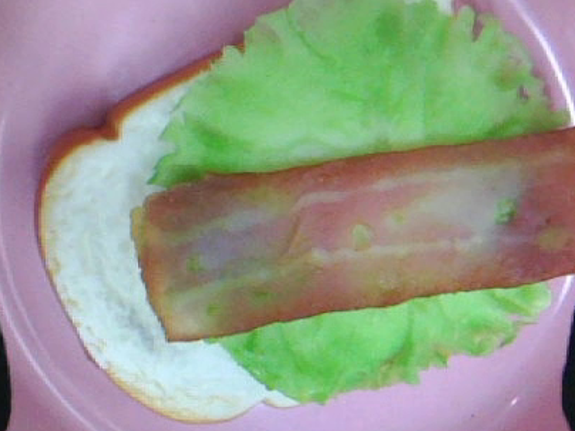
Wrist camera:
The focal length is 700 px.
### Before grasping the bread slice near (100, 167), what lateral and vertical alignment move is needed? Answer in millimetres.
left 48; up 8

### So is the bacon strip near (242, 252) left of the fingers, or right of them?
left

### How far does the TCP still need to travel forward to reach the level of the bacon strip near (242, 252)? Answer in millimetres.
66

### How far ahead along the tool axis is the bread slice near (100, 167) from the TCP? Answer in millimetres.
73

